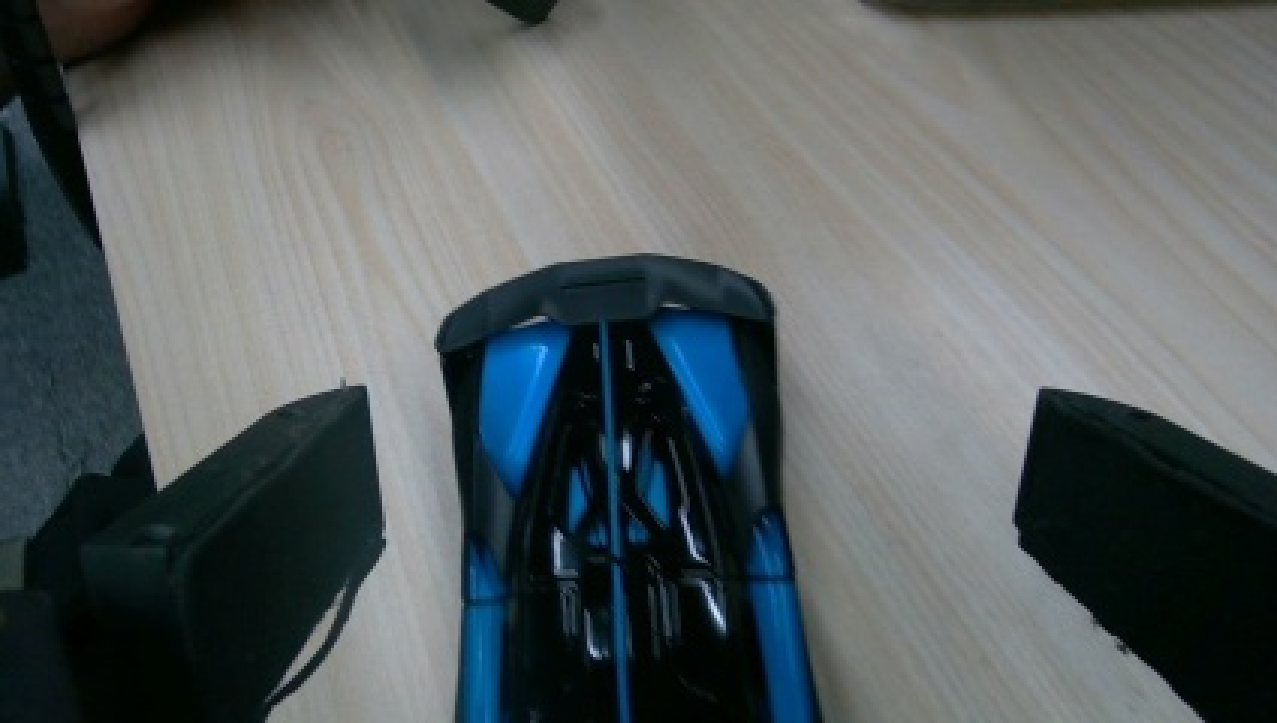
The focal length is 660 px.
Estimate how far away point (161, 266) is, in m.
0.186
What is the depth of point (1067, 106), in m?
0.184
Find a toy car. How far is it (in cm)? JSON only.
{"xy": [630, 622], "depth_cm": 11.4}
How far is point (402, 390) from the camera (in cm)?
16.5
